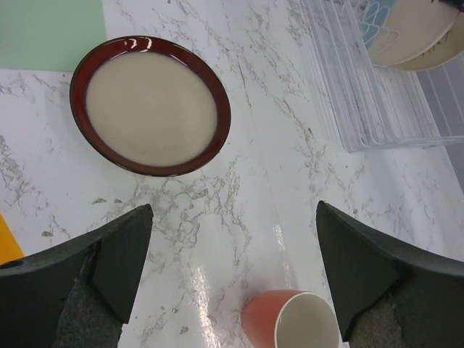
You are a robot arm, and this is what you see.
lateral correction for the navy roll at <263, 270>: not visible
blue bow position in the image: no blue bow in this image
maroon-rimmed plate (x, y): <148, 105>
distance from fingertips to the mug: 269 millimeters
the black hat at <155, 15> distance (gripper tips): no black hat in view
